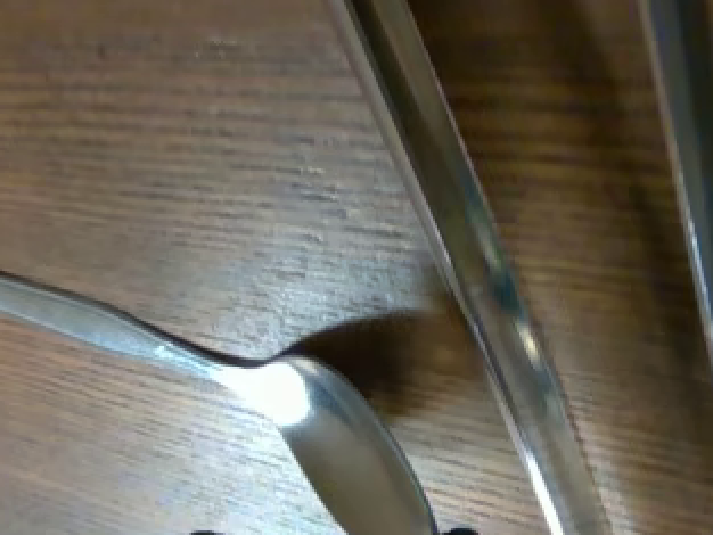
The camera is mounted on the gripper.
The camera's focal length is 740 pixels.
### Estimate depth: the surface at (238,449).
That's 13.2 centimetres.

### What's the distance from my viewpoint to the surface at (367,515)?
It's roughly 12.3 centimetres from the lens.

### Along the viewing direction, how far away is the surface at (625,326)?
Approximately 8.9 centimetres.

